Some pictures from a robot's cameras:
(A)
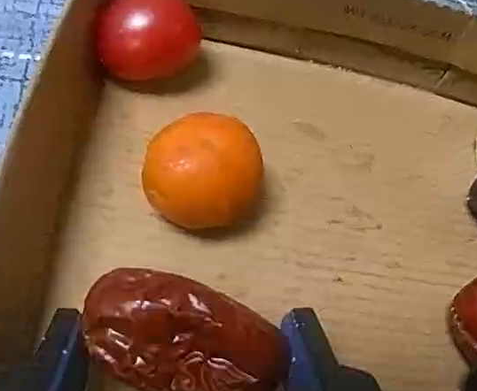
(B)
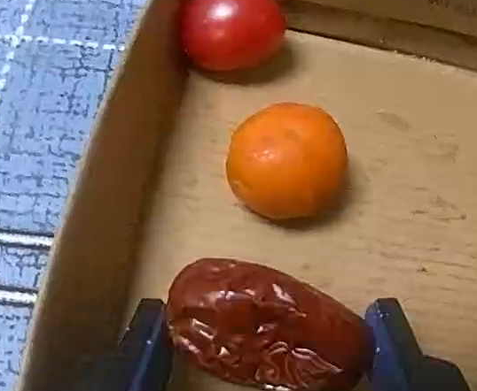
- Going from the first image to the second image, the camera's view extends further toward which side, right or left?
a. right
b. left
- b.
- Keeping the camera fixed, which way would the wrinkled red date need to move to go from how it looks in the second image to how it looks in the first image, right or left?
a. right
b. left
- b.
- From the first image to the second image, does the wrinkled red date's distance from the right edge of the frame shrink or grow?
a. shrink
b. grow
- a.
